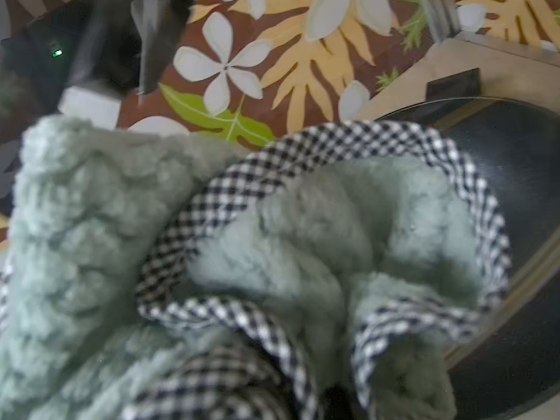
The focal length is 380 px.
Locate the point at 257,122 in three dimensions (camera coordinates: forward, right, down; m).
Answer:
(0.645, -0.038, -0.144)

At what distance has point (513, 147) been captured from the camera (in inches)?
13.78

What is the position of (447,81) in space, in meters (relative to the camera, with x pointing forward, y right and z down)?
(0.480, 0.226, -0.161)

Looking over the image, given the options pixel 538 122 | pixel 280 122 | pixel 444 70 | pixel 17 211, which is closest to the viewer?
pixel 17 211

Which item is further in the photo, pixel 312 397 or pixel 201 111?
pixel 201 111

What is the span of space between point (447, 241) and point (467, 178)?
0.045ft

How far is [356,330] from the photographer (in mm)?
77

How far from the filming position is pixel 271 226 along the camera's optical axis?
7.9 cm

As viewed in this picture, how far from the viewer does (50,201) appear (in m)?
0.064

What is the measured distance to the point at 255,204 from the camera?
0.078 meters

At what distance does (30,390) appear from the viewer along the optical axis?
0.230ft

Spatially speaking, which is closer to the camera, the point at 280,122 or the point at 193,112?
the point at 193,112

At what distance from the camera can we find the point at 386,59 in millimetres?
666

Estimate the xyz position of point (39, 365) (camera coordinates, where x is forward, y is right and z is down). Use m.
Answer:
(0.070, -0.041, 0.024)

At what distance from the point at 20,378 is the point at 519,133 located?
1.305 feet

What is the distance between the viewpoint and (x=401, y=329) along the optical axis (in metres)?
0.072

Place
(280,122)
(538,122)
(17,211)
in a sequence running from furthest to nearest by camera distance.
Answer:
(280,122) → (538,122) → (17,211)

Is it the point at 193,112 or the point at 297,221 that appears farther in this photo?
the point at 193,112

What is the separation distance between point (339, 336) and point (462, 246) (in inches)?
1.25

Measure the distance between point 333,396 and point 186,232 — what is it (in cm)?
4.4

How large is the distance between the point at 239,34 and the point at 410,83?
0.289 m

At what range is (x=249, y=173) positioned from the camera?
0.078 metres

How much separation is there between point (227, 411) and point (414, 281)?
46 mm
